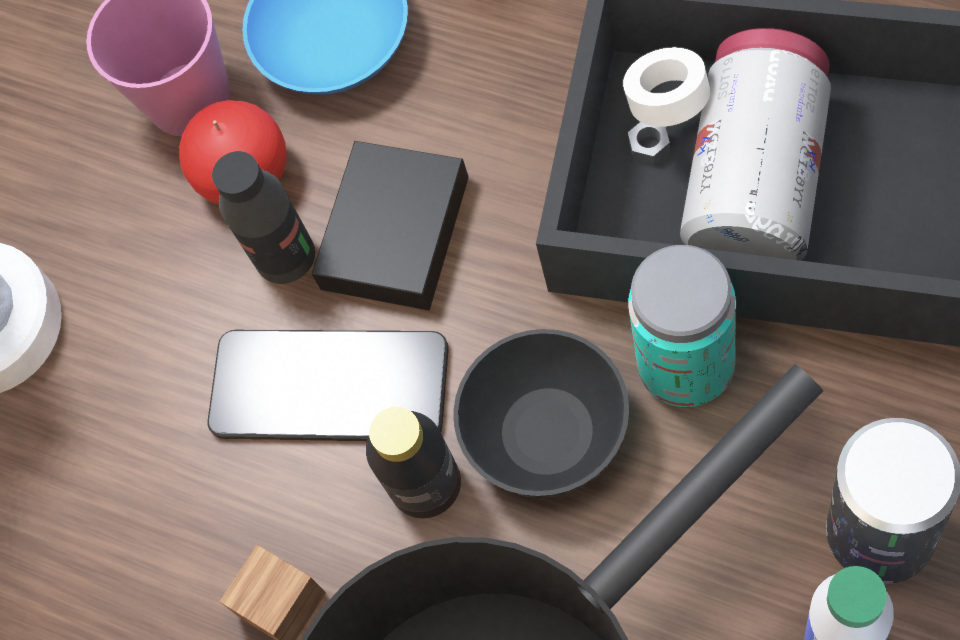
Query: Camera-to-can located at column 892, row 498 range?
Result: 34.3 inches.
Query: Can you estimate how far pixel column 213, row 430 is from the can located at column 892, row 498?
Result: 17.6 inches.
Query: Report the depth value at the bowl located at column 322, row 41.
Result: 46.5 inches.
